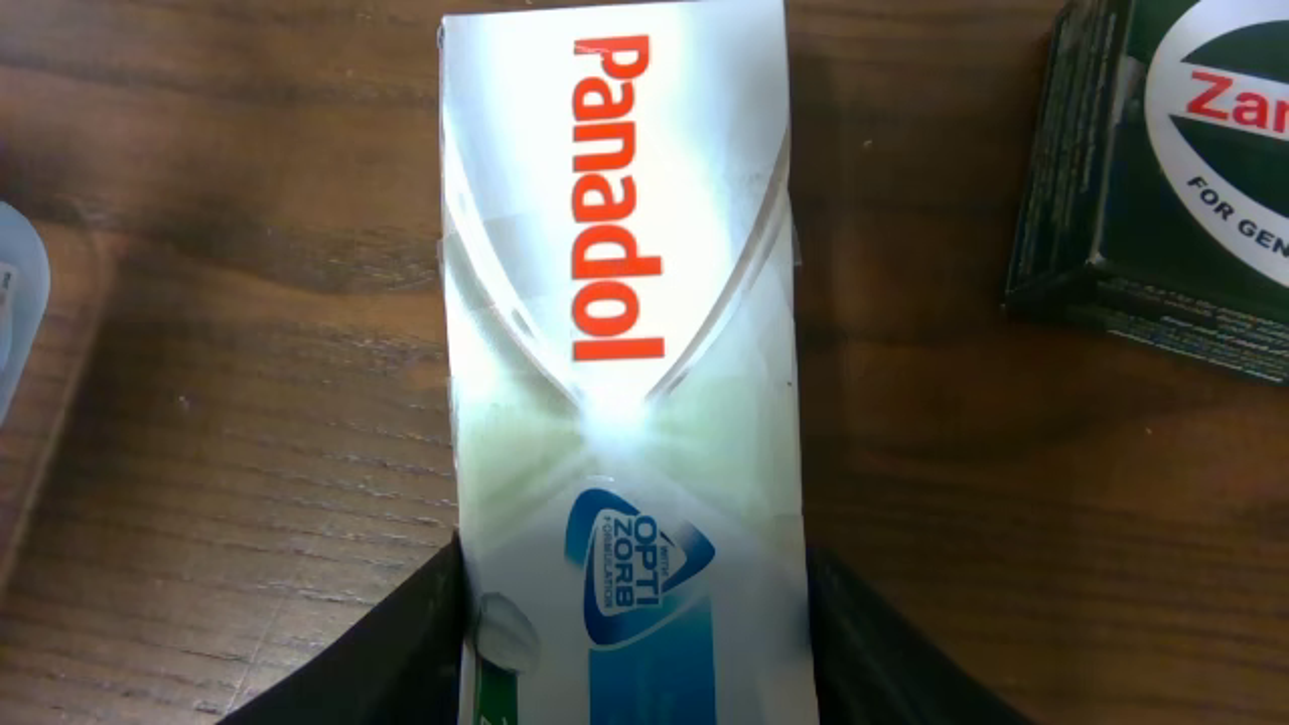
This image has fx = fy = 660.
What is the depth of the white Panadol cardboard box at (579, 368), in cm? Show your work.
Real size ≈ 4.5 cm
Endpoints: (452, 374), (794, 360)
Size in pixels = √((794 - 452)² + (374 - 360)²) = 342 px
Distance = focal length · real size / size in pixels = 660 · 4.5 / 342 = 8.7 cm
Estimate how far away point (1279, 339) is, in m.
0.097
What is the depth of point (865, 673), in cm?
6.8
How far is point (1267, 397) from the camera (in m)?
0.114
